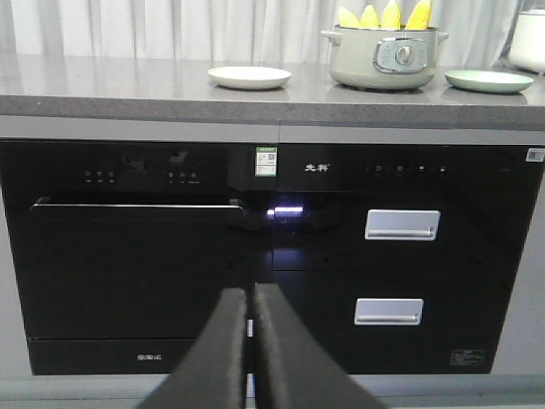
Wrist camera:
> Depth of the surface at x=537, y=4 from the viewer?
1.54 meters.
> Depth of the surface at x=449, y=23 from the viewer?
1.61 meters.
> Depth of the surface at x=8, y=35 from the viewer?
1.53 meters.
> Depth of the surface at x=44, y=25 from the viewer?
1.52 meters.
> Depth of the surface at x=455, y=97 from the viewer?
1.11 meters.
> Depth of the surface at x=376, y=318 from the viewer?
1.26 meters.
